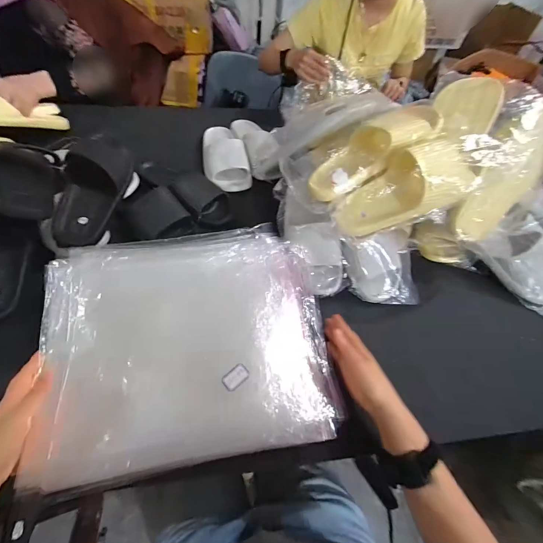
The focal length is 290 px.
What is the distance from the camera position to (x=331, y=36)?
943mm

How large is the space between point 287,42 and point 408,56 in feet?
1.48

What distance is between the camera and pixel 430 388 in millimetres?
906

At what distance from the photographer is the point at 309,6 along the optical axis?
88.9 centimetres

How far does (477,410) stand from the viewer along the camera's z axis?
2.694 feet

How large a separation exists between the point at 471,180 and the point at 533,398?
615 millimetres

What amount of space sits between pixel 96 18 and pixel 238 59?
55.2 centimetres

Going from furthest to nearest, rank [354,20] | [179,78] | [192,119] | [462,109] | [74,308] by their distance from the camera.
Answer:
[179,78], [192,119], [354,20], [462,109], [74,308]

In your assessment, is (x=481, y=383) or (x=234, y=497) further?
(x=481, y=383)

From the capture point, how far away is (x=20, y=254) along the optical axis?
493 millimetres

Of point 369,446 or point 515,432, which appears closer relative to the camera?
point 369,446

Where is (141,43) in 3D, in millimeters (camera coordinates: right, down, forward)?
(-549, -963, 1175)

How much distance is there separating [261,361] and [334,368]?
0.11m

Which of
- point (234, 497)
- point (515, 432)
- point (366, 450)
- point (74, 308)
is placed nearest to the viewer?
point (366, 450)

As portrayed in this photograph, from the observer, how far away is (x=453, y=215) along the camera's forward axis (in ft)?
1.74

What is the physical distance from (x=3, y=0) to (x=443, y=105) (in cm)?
120.5

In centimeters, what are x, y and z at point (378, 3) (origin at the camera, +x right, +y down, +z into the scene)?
(33.6, -84.5, 88.8)

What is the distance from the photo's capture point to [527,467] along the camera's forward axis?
2.391 feet

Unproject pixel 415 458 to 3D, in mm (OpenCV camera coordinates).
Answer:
(178, 231, 366)

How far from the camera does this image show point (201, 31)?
201.4 cm

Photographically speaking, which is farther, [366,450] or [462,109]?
[462,109]

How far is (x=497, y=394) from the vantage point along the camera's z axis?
772mm

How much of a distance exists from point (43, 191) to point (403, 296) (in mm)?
717
